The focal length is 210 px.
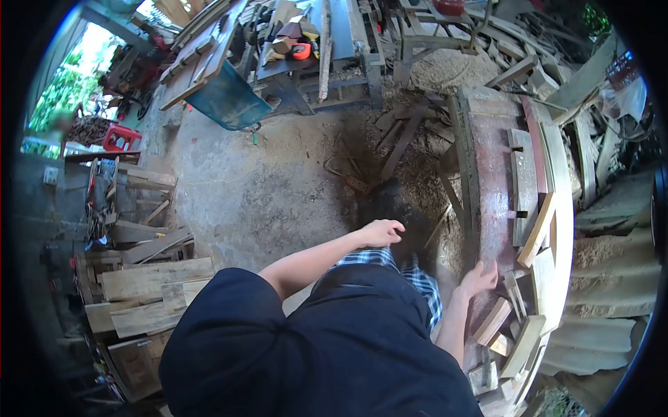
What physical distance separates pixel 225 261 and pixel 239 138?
98.4 cm

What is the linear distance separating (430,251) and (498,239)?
651 mm

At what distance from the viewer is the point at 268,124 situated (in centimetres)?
142.6

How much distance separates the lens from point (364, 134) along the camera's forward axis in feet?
4.286

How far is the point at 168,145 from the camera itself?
1752 mm

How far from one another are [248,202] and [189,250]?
0.874 meters

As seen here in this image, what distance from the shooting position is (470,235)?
674 millimetres

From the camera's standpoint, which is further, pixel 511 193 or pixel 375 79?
pixel 375 79

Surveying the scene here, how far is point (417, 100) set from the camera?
49.40 inches

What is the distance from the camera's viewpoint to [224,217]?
148.8 centimetres

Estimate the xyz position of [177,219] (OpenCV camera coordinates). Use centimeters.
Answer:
(-155.3, 8.3, 160.7)

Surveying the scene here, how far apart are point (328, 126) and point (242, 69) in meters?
0.694

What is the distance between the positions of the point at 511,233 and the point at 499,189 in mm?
168

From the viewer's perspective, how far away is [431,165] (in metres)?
1.178

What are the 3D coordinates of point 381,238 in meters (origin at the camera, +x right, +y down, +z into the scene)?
(0.091, 0.062, 0.467)

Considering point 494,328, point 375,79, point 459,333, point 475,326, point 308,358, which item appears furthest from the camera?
point 375,79

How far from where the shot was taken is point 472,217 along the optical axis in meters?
0.659

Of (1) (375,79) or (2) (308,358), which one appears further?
(1) (375,79)

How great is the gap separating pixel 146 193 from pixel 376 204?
2289mm

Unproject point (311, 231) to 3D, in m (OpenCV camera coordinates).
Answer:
(-0.185, 0.131, 1.357)

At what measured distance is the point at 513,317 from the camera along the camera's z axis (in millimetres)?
505

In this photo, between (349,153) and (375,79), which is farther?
(349,153)

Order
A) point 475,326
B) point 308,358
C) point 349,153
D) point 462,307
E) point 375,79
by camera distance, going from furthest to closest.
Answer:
point 349,153 → point 375,79 → point 475,326 → point 462,307 → point 308,358
